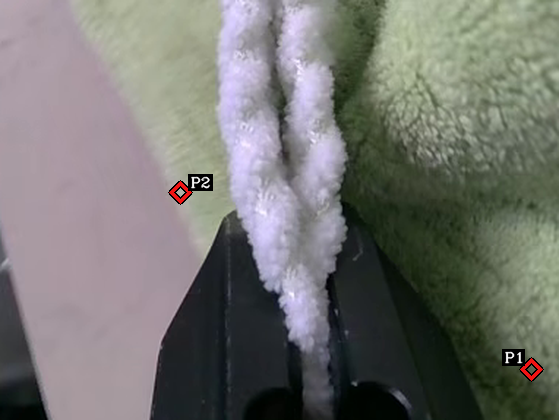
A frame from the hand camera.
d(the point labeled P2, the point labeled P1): 64 mm
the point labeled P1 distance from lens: 80 mm
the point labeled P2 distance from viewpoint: 109 mm
